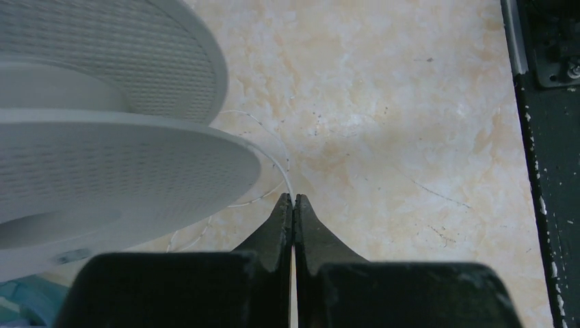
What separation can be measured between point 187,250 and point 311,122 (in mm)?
205

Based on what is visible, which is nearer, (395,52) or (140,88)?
(140,88)

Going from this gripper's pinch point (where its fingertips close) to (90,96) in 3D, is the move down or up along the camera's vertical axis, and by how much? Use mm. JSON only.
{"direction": "up", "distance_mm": 50}

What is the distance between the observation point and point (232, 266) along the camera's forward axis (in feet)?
0.112

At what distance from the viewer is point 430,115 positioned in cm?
32.9

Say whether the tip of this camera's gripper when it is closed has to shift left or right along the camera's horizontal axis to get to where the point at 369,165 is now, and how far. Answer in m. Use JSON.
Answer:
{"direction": "right", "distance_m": 0.083}

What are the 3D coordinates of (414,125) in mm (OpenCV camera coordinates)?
(133, -43, 329)

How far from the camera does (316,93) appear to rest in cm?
34.5

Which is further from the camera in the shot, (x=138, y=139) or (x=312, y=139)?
(x=312, y=139)

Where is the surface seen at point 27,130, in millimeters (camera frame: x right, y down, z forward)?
(-58, -7, 64)

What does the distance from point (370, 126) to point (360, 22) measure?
12.8 cm

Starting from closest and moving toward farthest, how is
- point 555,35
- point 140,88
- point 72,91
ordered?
point 72,91, point 140,88, point 555,35

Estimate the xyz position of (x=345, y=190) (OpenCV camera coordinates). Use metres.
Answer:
(0.056, 0.030, 0.328)

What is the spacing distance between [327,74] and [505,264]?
27.9 cm

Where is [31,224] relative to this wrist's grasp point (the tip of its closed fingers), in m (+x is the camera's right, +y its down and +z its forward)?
(-0.102, 0.004, -0.036)

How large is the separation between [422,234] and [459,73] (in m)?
0.186

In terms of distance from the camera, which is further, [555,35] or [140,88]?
[555,35]

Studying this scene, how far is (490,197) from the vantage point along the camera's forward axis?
31.2 cm

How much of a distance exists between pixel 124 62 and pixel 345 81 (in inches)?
10.19

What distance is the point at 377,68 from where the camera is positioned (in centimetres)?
34.2

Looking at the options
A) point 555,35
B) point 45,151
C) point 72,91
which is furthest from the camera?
point 555,35

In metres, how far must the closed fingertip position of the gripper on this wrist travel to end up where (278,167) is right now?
0.192

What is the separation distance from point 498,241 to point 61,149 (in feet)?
1.203

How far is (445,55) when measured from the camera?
33.5 cm

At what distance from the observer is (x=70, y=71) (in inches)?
4.78

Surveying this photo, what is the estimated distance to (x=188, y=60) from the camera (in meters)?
0.144

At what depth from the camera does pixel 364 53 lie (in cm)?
34.5
